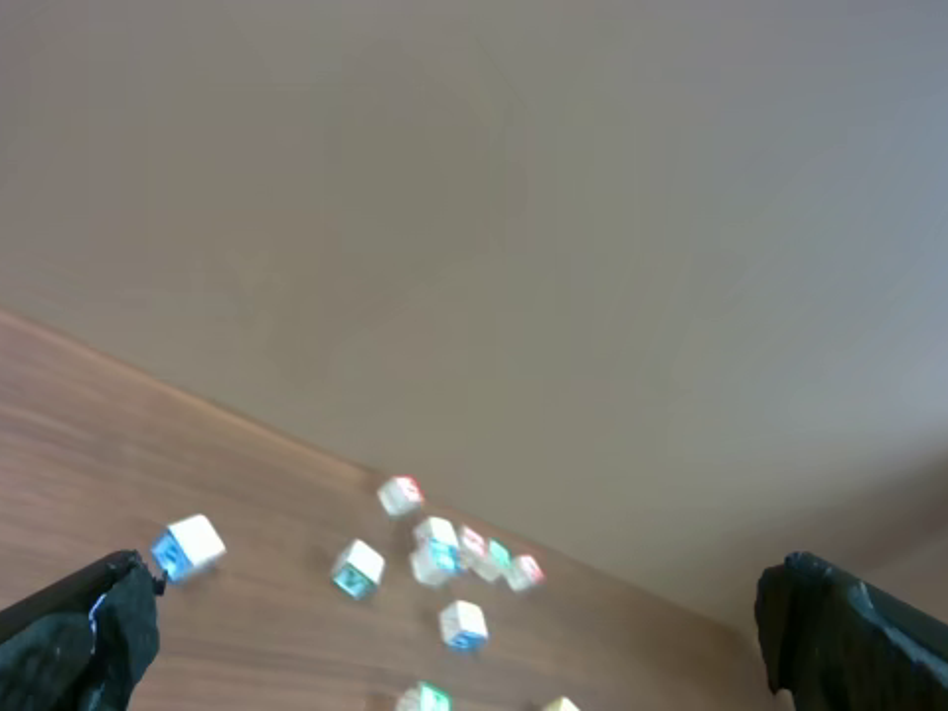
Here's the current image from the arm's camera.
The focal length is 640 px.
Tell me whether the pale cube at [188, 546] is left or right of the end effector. Left.
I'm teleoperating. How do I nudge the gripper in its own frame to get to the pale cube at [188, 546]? Left: 19.3cm, down: 23.7cm and forward: 26.5cm.
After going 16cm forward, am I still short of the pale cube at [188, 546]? Yes.
